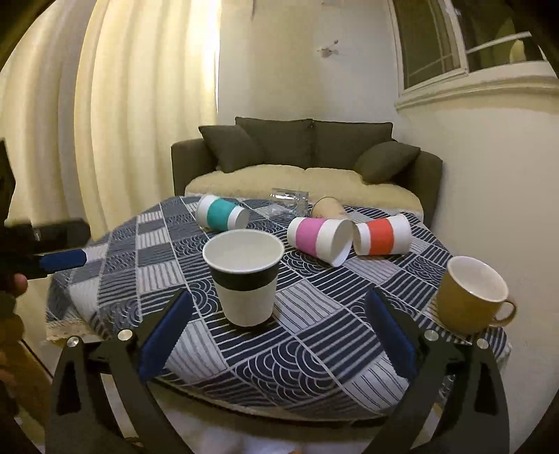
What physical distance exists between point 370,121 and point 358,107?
13.8 centimetres

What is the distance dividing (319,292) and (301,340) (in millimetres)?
84

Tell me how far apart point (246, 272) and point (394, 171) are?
1000 millimetres

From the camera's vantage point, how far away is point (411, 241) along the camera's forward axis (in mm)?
310

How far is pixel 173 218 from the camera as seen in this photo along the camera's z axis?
0.506 m

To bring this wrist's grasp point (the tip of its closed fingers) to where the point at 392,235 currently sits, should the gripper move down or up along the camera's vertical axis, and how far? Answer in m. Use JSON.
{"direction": "up", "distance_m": 0.030}

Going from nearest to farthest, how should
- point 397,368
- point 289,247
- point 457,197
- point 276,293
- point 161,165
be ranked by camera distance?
point 397,368 → point 276,293 → point 289,247 → point 457,197 → point 161,165

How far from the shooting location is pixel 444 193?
2.409ft

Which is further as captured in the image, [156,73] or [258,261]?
[156,73]

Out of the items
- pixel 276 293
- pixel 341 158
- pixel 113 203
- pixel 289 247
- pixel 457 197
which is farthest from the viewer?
pixel 341 158

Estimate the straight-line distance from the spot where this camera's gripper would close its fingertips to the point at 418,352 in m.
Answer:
0.089

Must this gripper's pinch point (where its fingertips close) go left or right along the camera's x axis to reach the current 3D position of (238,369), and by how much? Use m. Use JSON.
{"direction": "left", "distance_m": 0.037}

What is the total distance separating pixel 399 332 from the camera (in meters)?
0.071

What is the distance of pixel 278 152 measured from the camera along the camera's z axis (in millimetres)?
1330

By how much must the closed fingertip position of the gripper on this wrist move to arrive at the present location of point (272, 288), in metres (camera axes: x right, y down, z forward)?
(-0.006, 0.017, 0.066)

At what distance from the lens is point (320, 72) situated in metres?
1.214

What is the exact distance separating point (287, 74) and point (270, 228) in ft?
4.641

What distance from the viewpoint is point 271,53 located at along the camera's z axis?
1.209 m

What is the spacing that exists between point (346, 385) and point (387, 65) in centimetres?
179.8

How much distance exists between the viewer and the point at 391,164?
0.888 meters

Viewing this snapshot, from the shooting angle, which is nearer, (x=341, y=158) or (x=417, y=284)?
(x=417, y=284)

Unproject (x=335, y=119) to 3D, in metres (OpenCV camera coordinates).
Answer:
(0.417, -0.807, 1.350)

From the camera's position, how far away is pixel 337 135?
1241 millimetres

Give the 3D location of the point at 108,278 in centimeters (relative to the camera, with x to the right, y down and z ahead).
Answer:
(-28.0, 7.7, 27.0)

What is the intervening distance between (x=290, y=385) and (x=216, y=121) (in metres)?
1.809

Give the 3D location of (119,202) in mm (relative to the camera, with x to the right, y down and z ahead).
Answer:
(-789, -150, 856)
